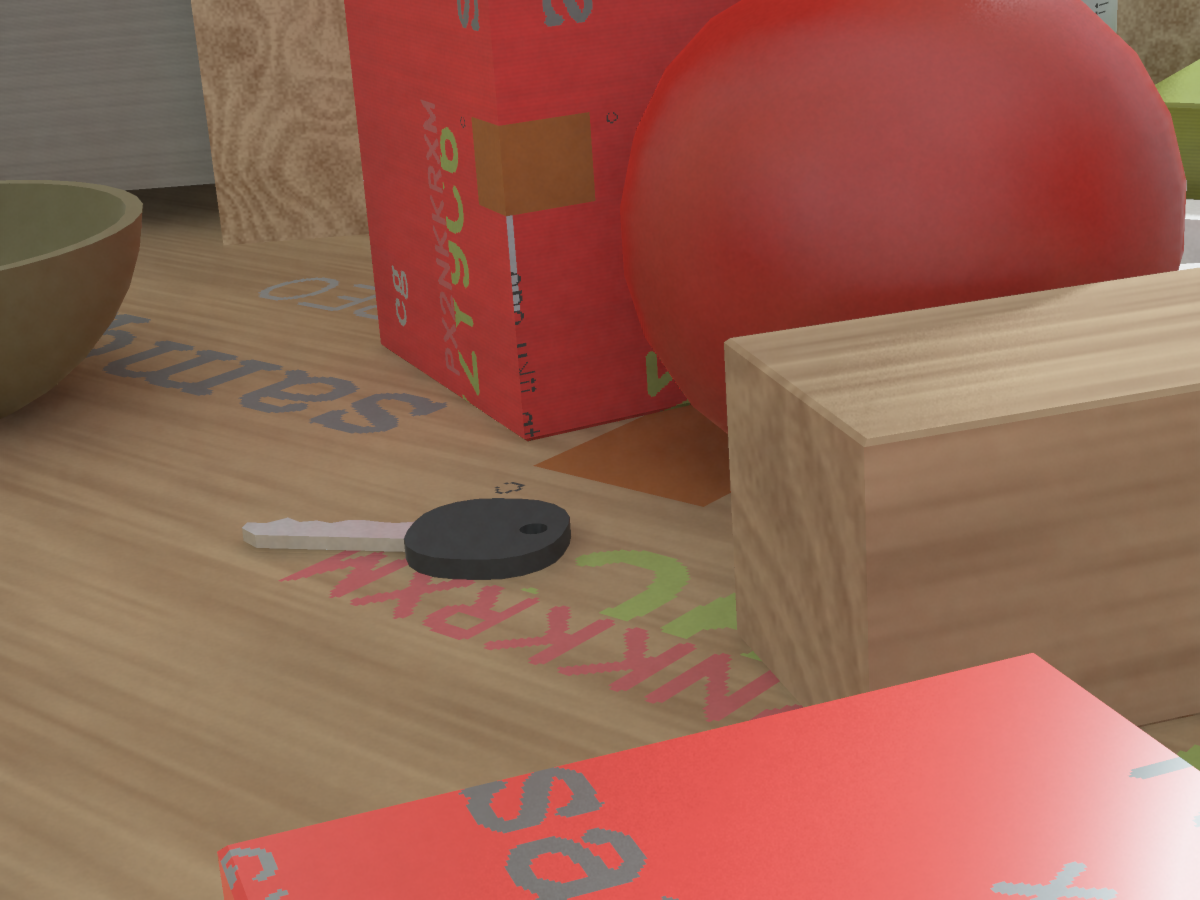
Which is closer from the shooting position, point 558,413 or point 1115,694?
point 1115,694

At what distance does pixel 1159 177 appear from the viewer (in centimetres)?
26.1

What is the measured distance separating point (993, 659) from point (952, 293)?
0.195 feet

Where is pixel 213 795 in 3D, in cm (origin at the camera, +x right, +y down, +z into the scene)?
(-4.2, 3.8, 21.5)

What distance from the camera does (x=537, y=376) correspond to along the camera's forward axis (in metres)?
0.32

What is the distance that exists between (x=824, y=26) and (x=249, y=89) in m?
0.23

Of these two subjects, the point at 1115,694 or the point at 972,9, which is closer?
the point at 1115,694

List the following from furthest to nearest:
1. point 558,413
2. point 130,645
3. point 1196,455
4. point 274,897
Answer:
point 558,413
point 130,645
point 1196,455
point 274,897

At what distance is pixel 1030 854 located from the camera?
0.472ft

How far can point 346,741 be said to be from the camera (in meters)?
0.23

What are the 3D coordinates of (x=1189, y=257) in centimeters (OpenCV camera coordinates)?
(10.6, -3.5, 35.2)

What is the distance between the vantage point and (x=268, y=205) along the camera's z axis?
1.513ft

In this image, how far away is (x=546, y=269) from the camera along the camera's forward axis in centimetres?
31.0

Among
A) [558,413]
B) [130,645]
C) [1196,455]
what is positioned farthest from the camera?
[558,413]

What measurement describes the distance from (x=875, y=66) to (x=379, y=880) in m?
0.14

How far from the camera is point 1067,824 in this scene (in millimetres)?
147

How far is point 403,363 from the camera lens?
1.193ft

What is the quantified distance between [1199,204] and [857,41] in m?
0.13

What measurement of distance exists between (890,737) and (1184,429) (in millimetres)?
62

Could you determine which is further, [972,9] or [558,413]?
[558,413]

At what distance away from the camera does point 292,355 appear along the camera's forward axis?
373mm

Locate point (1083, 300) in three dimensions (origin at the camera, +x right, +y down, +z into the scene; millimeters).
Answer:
(58, -18, 235)

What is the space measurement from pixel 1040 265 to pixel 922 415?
58 mm
